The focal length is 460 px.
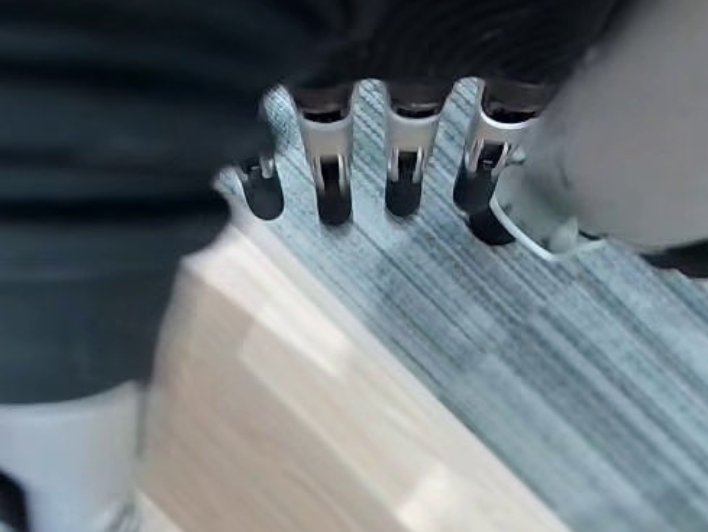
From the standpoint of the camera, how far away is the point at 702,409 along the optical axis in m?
0.474

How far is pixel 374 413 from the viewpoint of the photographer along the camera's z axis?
1.545 feet

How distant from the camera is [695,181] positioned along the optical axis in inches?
5.47

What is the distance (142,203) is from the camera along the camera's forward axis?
0.049 m

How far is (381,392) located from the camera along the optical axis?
1.533 feet

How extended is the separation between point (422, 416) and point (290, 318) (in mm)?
170

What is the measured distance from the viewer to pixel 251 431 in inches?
19.51

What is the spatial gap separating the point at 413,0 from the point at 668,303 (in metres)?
0.509

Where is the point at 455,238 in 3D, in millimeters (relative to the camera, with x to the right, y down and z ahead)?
(106, -28, 502)

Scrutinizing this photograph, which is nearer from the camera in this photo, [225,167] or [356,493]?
[225,167]

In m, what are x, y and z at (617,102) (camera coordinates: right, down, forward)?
(0.075, -0.046, 0.142)

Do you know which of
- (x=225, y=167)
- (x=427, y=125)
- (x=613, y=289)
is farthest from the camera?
(x=613, y=289)

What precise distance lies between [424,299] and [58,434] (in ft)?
1.509

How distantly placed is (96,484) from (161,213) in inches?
2.69

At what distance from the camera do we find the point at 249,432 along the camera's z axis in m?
0.496

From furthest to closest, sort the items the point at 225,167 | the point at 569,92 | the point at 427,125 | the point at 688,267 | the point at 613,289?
the point at 613,289
the point at 688,267
the point at 569,92
the point at 427,125
the point at 225,167

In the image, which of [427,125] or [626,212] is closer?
[427,125]

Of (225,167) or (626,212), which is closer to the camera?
(225,167)

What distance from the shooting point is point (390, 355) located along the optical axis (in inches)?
20.54

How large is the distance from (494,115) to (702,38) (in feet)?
0.159

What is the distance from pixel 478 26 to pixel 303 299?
418 millimetres

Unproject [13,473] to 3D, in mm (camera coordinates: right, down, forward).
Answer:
(-60, 37, 73)

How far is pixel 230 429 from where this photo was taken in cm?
50.1
